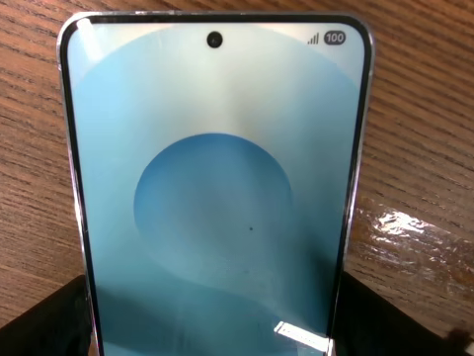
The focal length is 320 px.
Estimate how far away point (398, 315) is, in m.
0.068
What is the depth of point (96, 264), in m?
0.080
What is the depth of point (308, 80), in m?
0.065
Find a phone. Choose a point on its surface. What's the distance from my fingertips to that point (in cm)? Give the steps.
Where the fingertips would meet: at (207, 292), depth ≈ 9.5 cm
Phone: at (215, 98), depth ≈ 6.7 cm
Forward = object depth − fingertip depth = 6.7 − 9.5 = -2.8 cm
Right of the fingertips ≈ 0.2 cm
Down from the fingertips ≈ -5.1 cm
Total distance = √(forward² + right² + down²) = √((-2.8)² + 0.2² + (-5.1)²) = 5.8 cm
